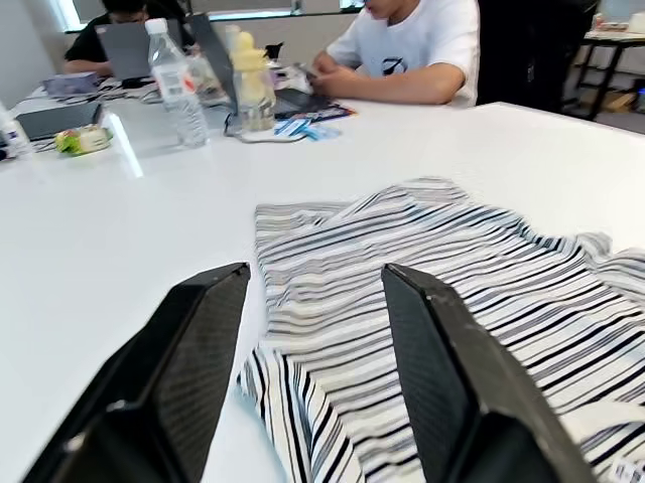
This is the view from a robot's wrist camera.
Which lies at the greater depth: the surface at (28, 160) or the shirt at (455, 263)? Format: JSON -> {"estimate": "surface at (28, 160)"}
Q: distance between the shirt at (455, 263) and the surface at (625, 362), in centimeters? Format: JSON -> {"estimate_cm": 15}
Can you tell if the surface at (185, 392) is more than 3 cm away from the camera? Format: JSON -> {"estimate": true}
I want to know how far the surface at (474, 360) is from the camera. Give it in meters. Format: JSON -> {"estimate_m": 0.06}
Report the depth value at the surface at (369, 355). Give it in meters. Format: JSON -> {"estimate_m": 0.24}
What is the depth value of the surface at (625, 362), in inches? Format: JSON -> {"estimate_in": 9}
